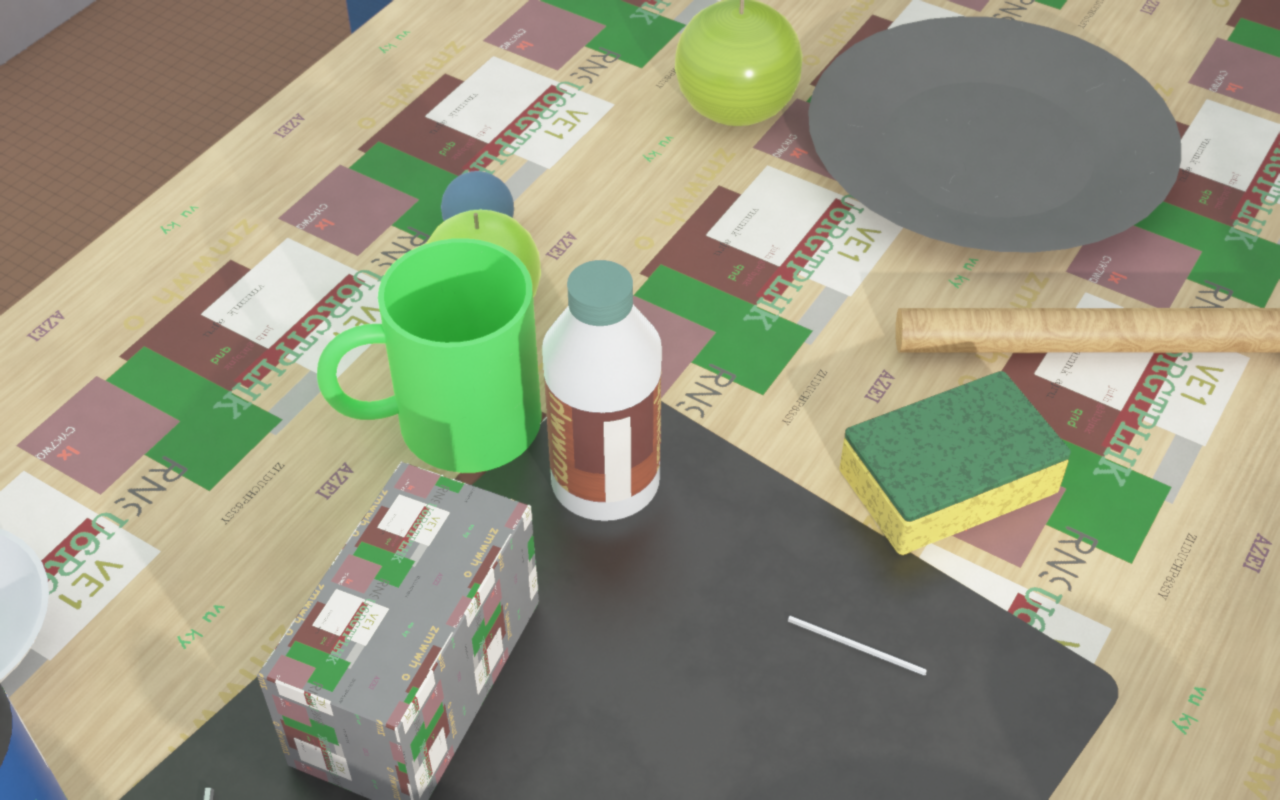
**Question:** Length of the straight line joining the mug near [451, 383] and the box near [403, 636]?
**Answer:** 152 mm

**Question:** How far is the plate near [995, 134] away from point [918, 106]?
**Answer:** 53 mm

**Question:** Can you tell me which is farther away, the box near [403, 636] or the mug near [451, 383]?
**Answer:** The mug

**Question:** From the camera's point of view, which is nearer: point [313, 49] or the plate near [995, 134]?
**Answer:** The plate near [995, 134]

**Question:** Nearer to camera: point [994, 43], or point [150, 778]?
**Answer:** Point [150, 778]

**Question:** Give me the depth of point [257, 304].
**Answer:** 910 mm

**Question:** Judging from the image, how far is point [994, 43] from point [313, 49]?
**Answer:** 1746 mm

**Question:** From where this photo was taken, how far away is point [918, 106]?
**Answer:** 1022 mm

